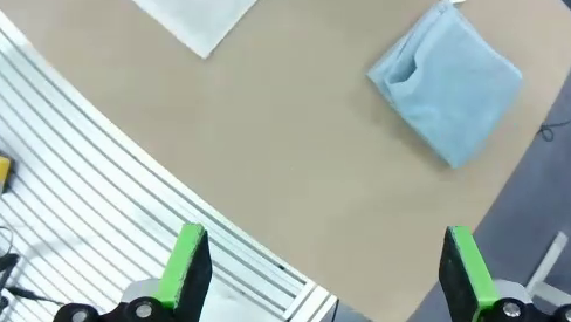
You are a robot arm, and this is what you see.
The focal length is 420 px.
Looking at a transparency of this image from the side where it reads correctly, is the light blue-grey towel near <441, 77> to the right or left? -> Right
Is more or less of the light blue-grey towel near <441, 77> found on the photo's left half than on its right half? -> Less
